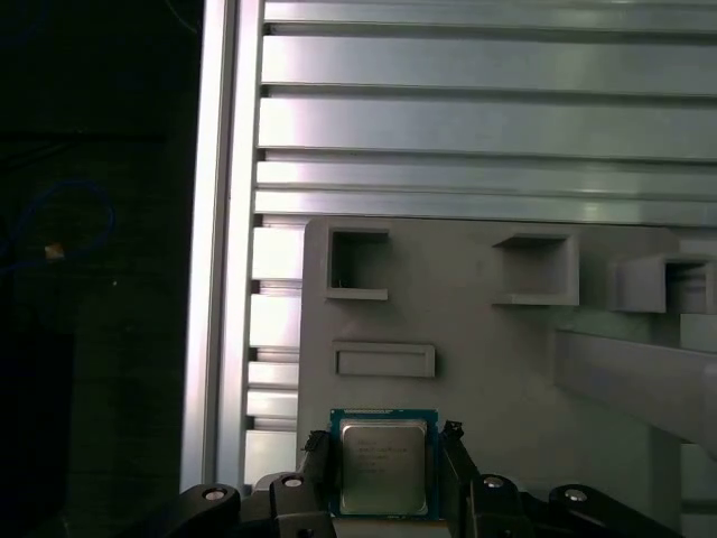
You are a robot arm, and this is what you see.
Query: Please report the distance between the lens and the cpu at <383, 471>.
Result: I'd say 15.0 centimeters.
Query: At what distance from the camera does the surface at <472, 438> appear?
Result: Its depth is about 25.1 centimeters.
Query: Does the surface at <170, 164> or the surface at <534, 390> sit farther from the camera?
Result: The more distant is the surface at <170, 164>.
